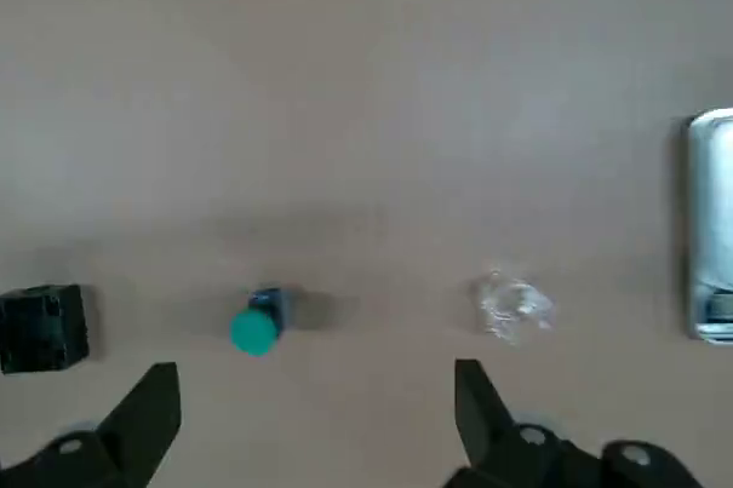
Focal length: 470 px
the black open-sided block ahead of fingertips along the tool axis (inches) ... 11
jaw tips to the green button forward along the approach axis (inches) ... 8
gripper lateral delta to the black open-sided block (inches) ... left by 11
